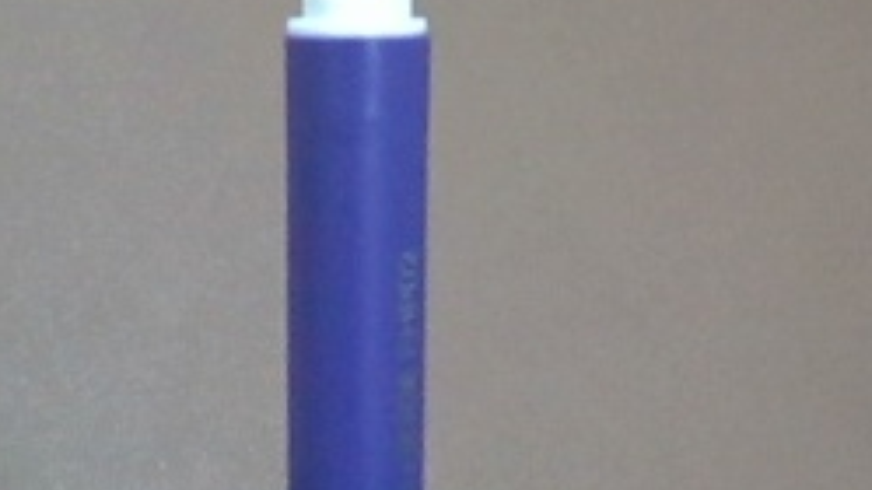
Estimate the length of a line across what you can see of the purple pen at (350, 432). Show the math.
True size ≈ 1.5 cm
Endpoints: (288, 432), (421, 432)
Size in the image = 421 - 288 = 133 px
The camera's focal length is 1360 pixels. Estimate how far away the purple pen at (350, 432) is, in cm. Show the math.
Depth = focal length × true size / size in the image = 1360 × 1.5 / 133 = 15.3 cm
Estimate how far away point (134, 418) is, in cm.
28.7
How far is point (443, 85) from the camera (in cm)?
35.9
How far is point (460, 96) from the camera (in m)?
0.358
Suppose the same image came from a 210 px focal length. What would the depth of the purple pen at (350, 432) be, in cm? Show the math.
Depth = focal length × true size / size in the image = 210 × 1.5 / 133 = 2.4 cm
